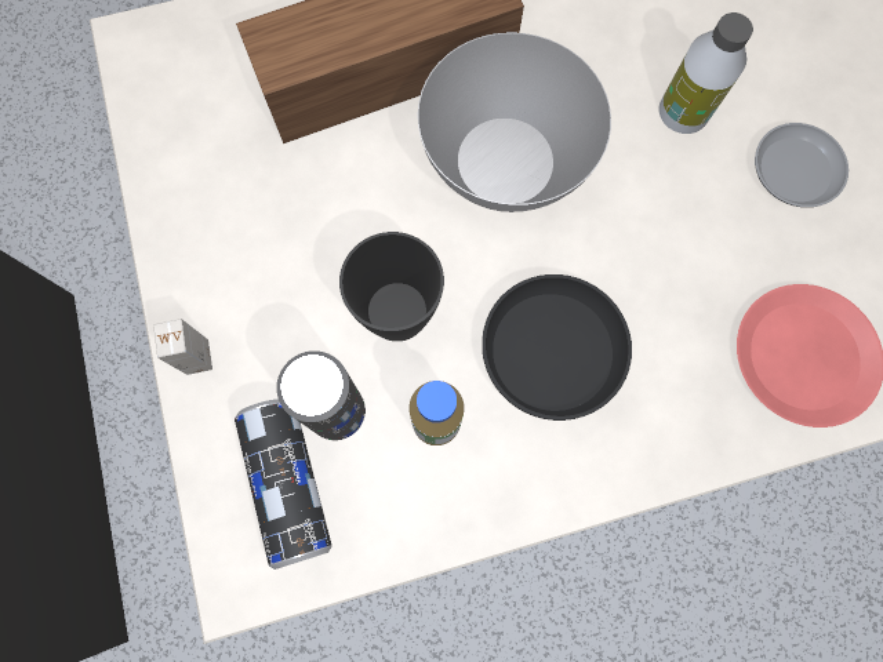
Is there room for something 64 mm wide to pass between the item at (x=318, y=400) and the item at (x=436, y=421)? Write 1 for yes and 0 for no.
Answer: 0
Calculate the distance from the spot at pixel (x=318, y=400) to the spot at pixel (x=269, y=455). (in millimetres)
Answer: 101
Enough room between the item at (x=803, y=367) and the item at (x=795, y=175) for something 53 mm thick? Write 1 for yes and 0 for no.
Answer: 1
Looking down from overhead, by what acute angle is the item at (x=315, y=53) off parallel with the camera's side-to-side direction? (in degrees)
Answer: 22
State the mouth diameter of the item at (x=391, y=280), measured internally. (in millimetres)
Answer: 81
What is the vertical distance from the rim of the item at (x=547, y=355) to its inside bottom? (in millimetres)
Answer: 24
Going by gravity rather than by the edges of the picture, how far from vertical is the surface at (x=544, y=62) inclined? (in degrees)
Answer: 19
